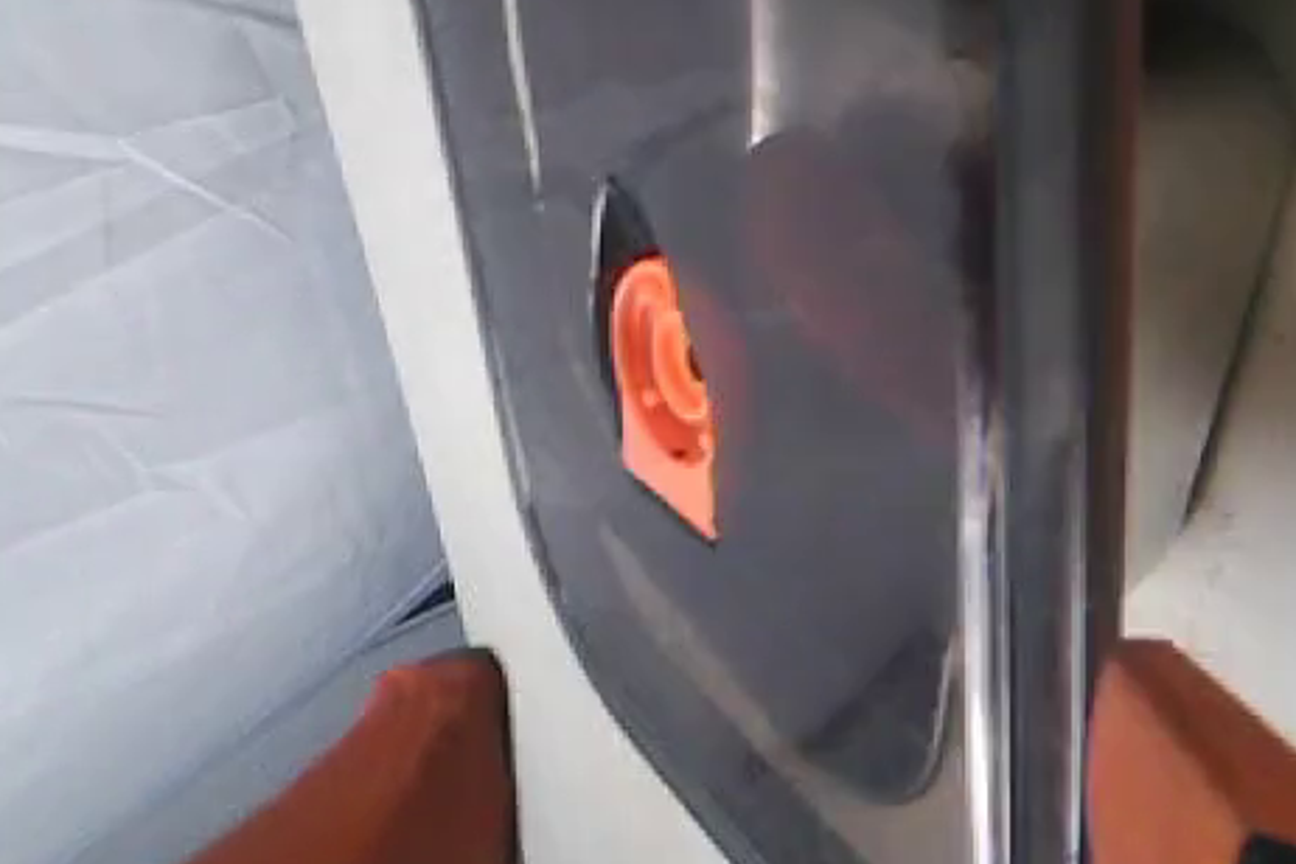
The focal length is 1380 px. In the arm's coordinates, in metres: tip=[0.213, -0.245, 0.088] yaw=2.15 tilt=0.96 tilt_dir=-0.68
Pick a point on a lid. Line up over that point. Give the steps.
Lid: pixel (781, 54)
Going straight down, the gripper lands at: (1091, 586)
Error right in the image ≈ -0.044 m
Error up in the image ≈ 0.042 m
Image right, in the arm's axes = (cos(yaw), sin(yaw)) = (cos(2.15), sin(2.15)) = (-0.547, 0.837)
Image up, in the arm's axes = (-sin(yaw), cos(yaw)) = (-0.837, -0.547)
Move = error right × image right + error up × image up = -0.044 × (-0.547, 0.837) + 0.042 × (-0.837, -0.547) = (-0.011, -0.060) m
Target = tip + move = (0.213, -0.245) + (-0.011, -0.060) = (0.202, -0.305) m
Distance to move = √((-0.011)² + (-0.060)²) = 0.061 m
Lined up already (within 0.02 m)? 0.061 ≥ 0.02, so no
